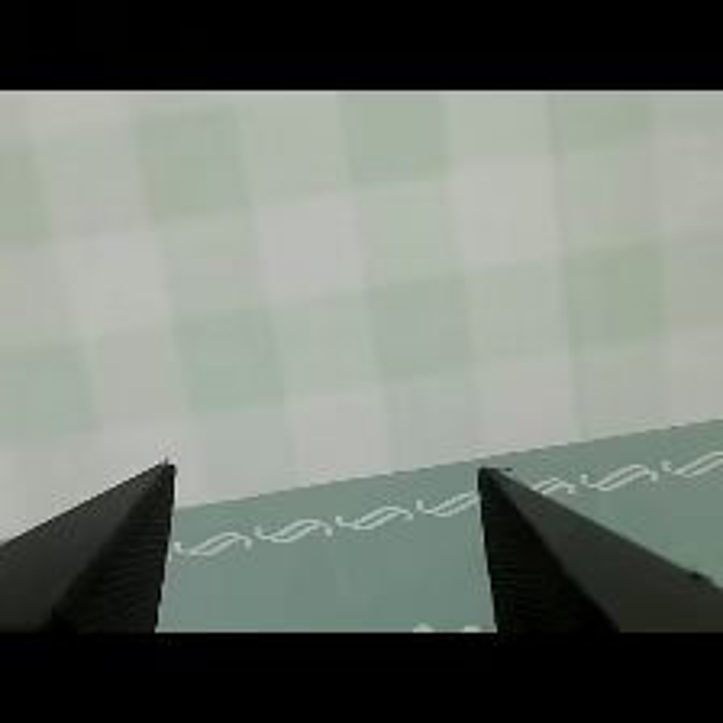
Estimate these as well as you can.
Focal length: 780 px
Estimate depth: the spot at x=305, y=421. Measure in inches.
12.5 in

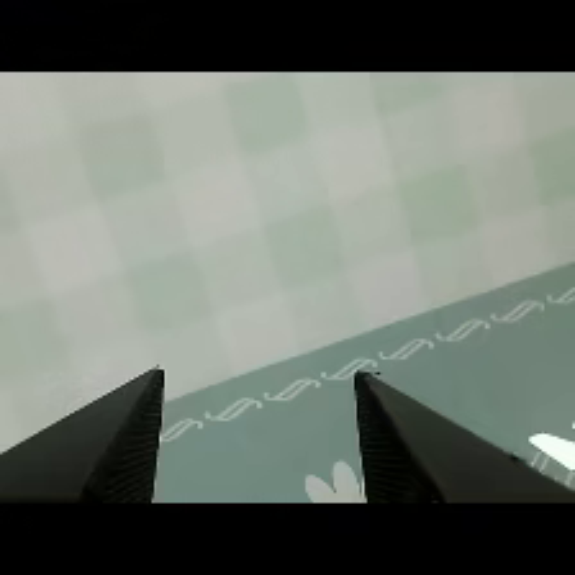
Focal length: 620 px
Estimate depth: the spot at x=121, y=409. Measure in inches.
3.8 in

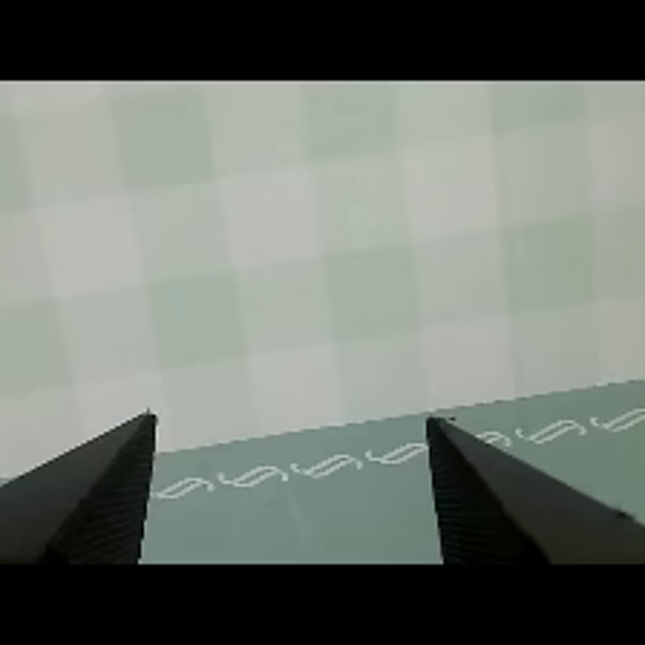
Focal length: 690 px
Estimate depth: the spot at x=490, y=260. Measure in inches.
11.7 in

